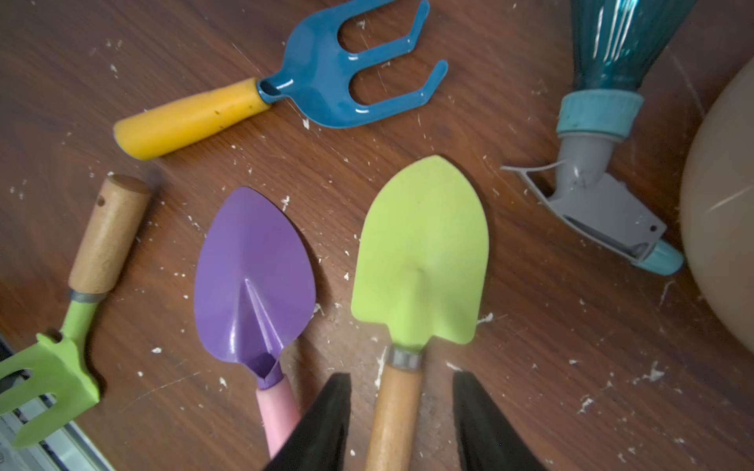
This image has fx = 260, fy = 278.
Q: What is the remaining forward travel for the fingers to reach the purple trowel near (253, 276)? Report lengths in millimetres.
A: 81 mm in the pointing direction.
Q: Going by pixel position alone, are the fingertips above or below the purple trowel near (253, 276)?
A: In the frame, the fingertips are below the purple trowel near (253, 276).
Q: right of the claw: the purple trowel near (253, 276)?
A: no
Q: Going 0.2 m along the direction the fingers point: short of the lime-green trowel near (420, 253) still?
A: no
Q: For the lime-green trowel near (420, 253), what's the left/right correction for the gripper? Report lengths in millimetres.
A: My estimate is 15 mm to the right.
